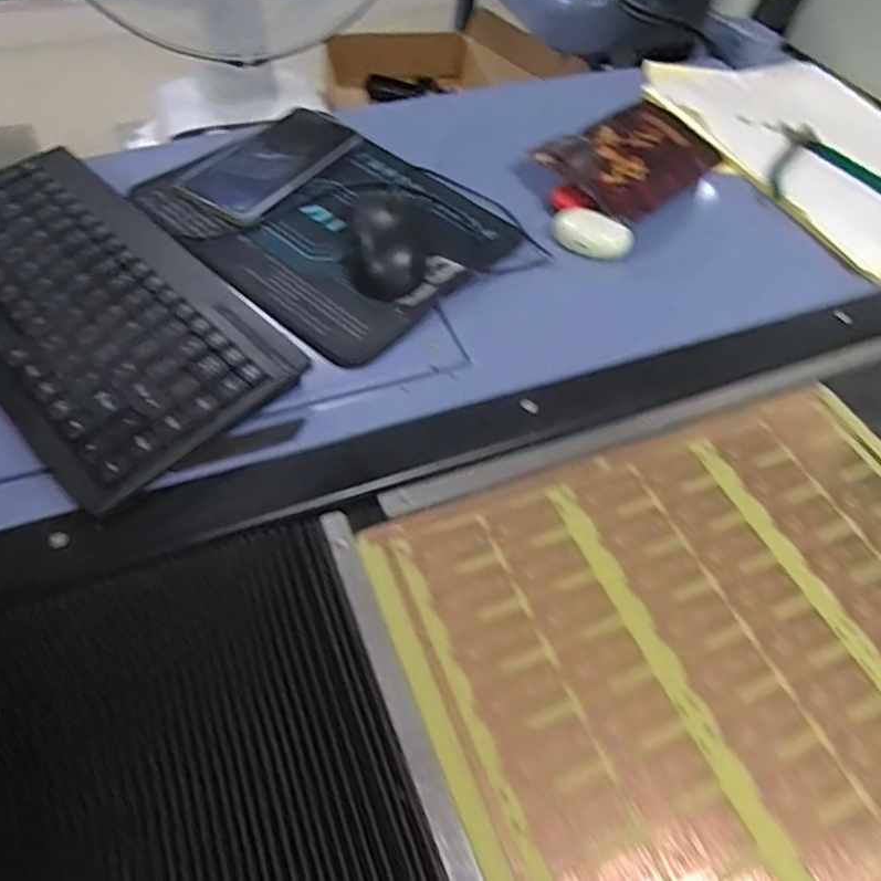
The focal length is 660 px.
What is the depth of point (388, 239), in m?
0.46
